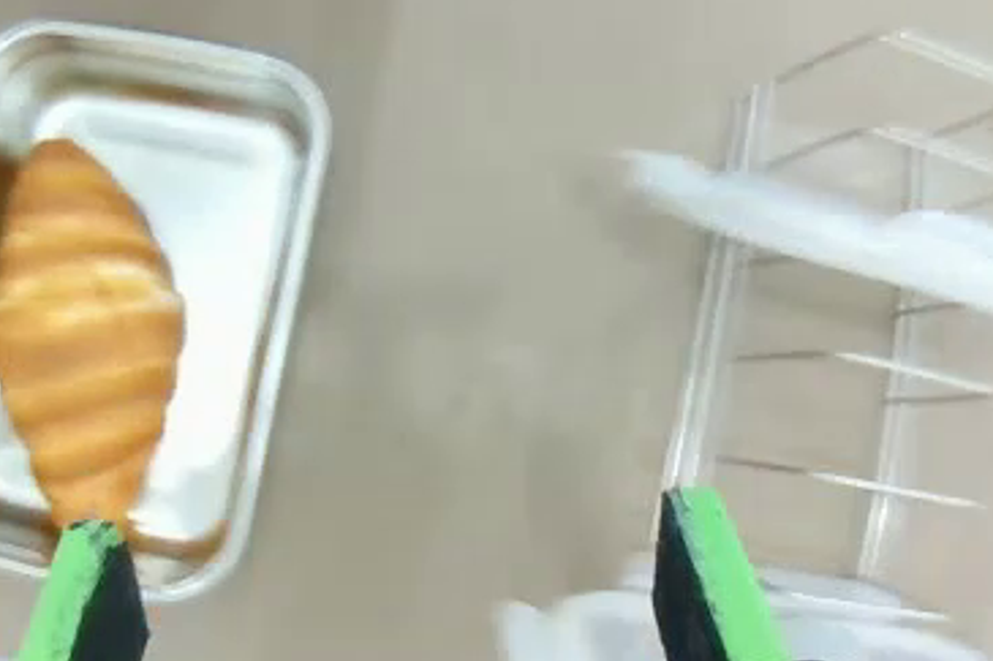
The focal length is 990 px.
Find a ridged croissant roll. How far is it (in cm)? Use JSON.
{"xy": [85, 314], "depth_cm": 32.1}
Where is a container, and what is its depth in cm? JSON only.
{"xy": [213, 131], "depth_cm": 36.7}
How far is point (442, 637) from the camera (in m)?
0.355
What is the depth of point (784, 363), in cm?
37.2
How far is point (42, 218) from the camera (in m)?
0.316
